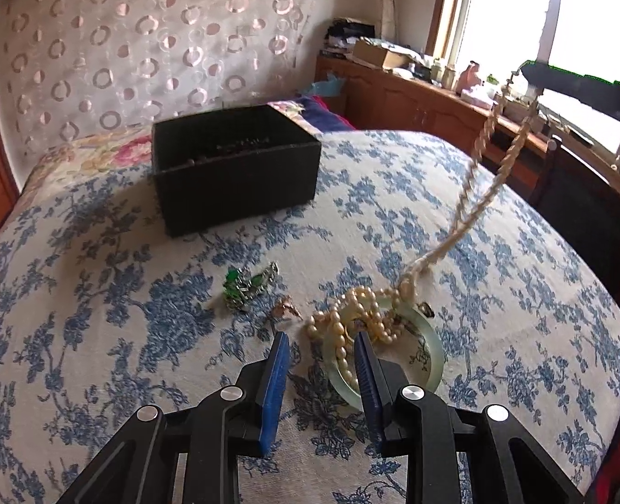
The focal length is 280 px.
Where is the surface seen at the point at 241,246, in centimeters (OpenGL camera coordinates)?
(-5.0, 0.4, -20.2)

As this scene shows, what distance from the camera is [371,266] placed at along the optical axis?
0.200m

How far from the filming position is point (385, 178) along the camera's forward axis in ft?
0.971

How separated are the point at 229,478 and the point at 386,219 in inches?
8.98

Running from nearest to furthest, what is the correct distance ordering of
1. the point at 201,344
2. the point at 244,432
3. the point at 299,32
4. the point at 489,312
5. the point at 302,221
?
the point at 244,432, the point at 201,344, the point at 489,312, the point at 302,221, the point at 299,32

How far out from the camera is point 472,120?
107.2cm

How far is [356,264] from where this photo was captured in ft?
0.657

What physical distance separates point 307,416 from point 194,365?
0.216ft

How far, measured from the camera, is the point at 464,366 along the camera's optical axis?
0.147 meters

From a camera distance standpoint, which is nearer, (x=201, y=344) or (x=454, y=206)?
(x=201, y=344)

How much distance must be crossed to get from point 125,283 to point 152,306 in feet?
0.109

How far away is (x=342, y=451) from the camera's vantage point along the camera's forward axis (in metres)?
0.110

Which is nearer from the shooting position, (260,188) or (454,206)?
(260,188)

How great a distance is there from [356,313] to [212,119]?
0.243 meters

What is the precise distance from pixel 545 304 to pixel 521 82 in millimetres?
1723

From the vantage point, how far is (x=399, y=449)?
5.9 cm

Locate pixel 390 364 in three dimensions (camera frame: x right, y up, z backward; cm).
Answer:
(2.8, -3.9, -9.1)

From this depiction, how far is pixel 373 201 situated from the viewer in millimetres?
261

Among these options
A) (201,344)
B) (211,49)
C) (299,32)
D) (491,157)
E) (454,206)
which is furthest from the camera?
(299,32)

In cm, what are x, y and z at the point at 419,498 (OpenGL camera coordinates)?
(2.1, -4.8, -3.7)

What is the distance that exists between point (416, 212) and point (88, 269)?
0.294 metres

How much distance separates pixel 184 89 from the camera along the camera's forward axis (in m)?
1.618

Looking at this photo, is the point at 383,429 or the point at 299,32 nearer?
the point at 383,429
